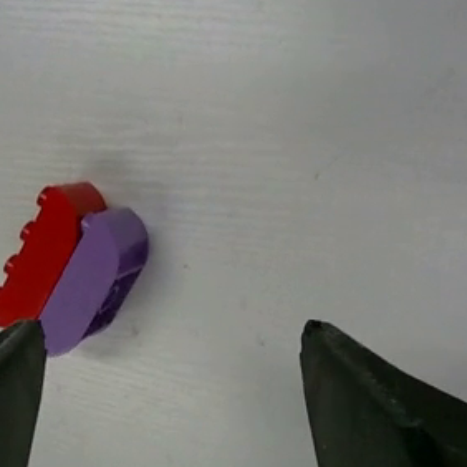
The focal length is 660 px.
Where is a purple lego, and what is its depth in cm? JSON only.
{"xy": [106, 262], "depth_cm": 24.3}
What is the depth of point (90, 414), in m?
0.29
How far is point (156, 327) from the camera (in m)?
0.27
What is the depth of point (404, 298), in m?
0.24
